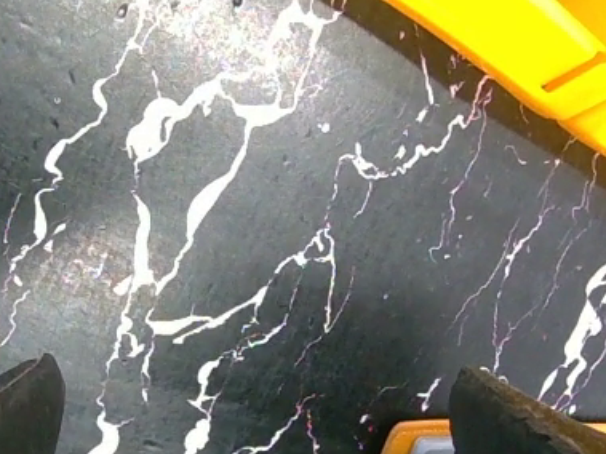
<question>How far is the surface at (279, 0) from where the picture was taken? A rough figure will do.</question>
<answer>Around 21 centimeters.</answer>
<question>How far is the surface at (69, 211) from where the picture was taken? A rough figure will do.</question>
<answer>Around 20 centimeters.</answer>
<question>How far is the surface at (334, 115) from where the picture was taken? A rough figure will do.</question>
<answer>Around 23 centimeters.</answer>
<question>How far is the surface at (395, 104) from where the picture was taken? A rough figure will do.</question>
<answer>Around 24 centimeters.</answer>
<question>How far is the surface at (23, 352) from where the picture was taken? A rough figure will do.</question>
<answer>Around 21 centimeters.</answer>
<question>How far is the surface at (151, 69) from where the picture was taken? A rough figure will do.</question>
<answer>Around 20 centimeters.</answer>
